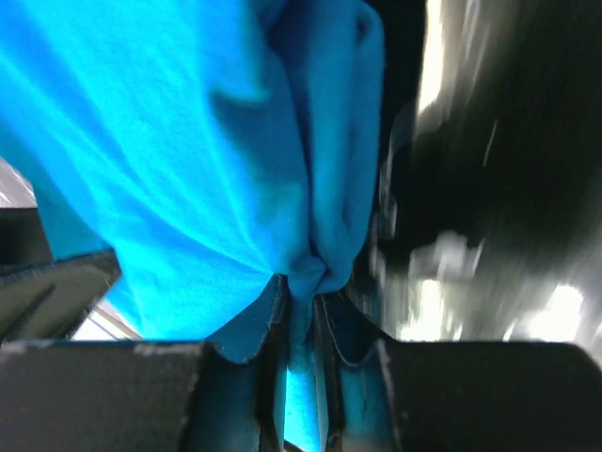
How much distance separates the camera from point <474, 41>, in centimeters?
7.1 cm
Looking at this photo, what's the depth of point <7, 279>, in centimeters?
16.5 cm
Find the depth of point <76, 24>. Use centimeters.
12.3 cm
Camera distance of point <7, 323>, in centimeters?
17.3 cm
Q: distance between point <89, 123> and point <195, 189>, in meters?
0.062 m
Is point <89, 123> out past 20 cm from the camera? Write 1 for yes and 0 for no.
0
